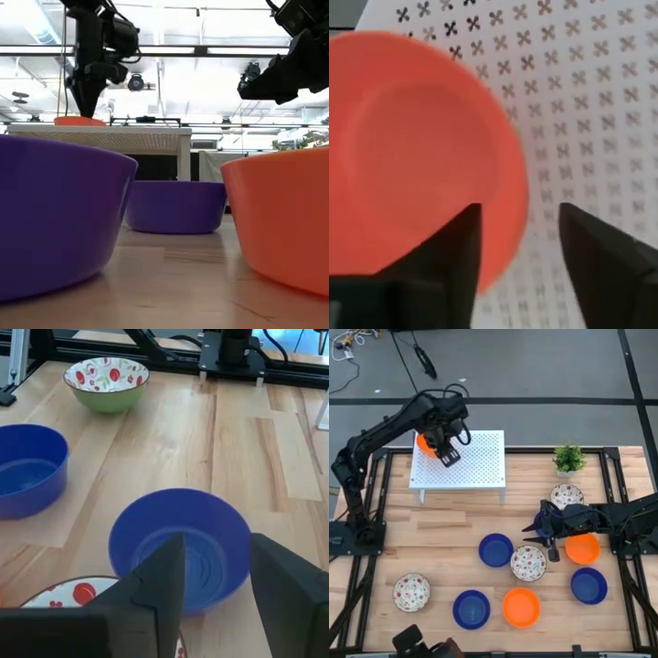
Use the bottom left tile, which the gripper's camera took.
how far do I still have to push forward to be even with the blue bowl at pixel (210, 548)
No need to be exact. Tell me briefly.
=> 161 millimetres in the pointing direction.
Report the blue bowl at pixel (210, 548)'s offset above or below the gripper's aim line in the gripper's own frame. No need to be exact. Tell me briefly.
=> Should be 96 millimetres down.
